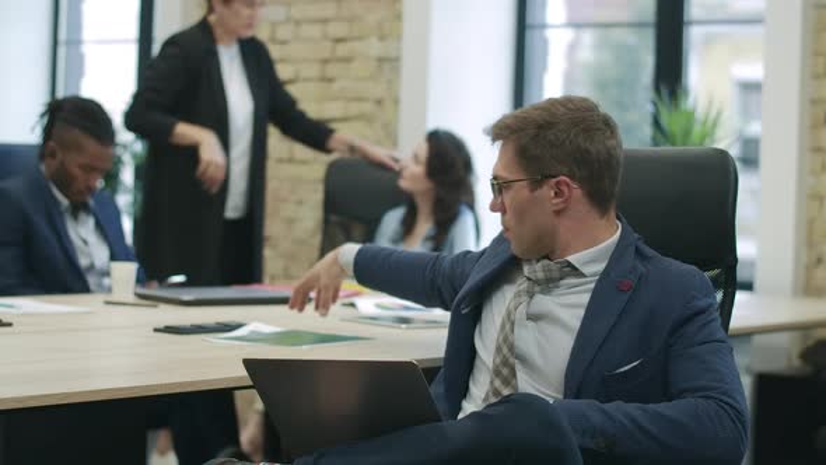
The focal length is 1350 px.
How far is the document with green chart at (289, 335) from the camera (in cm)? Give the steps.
Edges: (209, 337), (370, 338)
Real span ~ 30.4 cm
Apparent span = sqrt((370 - 209)**2 + (338 - 337)**2) = 161 px
Distance = focal length * real span / apparent span = 1350 * 30.4 / 161 = 254.9 cm
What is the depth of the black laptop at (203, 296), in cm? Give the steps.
Edges: (137, 296), (290, 294)
Real span ~ 36.9 cm
Apparent span = sqrt((290 - 137)**2 + (296 - 294)**2) = 153 px
Distance = focal length * real span / apparent span = 1350 * 36.9 / 153 = 325.6 cm
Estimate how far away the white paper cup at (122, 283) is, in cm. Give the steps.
Edges: (124, 261), (124, 301)
Real span ~ 9.5 cm
Apparent span = 301 - 261 = 40 px
Distance = focal length * real span / apparent span = 1350 * 9.5 / 40 = 320.6 cm
